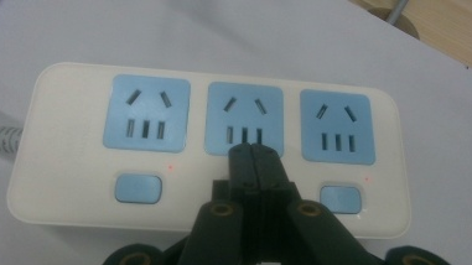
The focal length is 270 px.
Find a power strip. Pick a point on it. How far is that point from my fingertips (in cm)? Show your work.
Where the fingertips would meet: pixel (247, 169), depth ≈ 11.2 cm
Power strip: pixel (134, 129), depth ≈ 11.3 cm
Ahead = object depth − fingertip depth = 11.3 − 11.2 = 0.1 cm
Right of the fingertips ≈ -4.7 cm
Down from the fingertips ≈ -1.7 cm
Total distance = √(ahead² + right² + down²) = √(0.1² + (-4.7)² + (-1.7)²) = 5.0 cm
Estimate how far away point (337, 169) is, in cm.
11.6
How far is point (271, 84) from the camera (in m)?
0.124
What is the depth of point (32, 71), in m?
0.147
